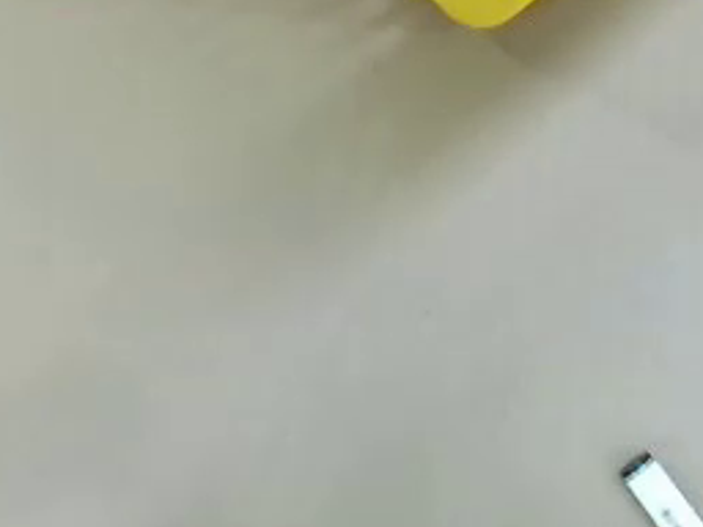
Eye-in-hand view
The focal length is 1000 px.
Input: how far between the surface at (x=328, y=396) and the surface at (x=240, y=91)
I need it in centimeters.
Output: 9.1 centimeters
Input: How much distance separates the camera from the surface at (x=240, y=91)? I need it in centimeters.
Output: 28.3 centimeters
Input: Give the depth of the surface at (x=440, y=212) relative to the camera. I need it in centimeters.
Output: 27.2 centimeters
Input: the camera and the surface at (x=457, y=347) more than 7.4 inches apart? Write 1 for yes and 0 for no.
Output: 1
